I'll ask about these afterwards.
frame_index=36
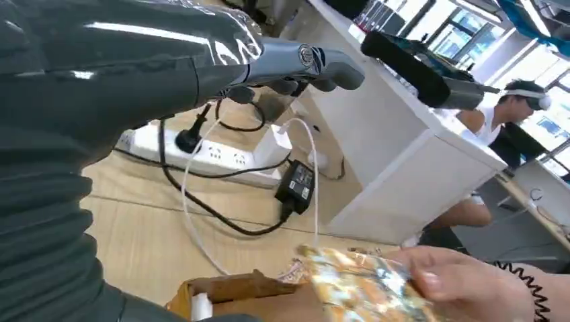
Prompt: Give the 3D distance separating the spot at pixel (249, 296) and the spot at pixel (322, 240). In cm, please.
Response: About 24.4 cm

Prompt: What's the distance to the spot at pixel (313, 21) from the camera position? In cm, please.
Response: About 102.9 cm

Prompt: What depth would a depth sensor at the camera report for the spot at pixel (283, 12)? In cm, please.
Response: About 129.1 cm

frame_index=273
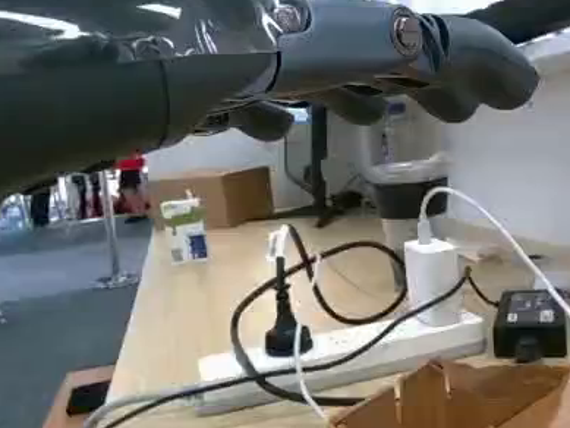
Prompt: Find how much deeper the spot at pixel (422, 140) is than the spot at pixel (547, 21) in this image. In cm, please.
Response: About 72.6 cm

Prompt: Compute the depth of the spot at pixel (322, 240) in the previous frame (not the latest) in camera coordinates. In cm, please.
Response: About 50.1 cm

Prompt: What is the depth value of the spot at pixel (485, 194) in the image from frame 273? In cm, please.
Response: About 105.9 cm

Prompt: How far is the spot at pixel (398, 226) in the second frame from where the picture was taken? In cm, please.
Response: About 70.2 cm

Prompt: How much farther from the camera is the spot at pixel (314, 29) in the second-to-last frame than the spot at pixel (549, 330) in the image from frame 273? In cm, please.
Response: 54.9 cm

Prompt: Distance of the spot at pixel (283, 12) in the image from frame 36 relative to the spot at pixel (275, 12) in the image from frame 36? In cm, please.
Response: About 6.6 cm

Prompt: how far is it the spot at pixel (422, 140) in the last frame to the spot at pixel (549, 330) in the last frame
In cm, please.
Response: About 82.8 cm

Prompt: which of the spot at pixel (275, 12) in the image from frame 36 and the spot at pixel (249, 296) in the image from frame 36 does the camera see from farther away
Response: The spot at pixel (275, 12) in the image from frame 36

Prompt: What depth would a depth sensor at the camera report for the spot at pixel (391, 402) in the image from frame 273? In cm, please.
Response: About 26.6 cm

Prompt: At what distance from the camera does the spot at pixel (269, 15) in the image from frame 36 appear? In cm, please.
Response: About 136.2 cm

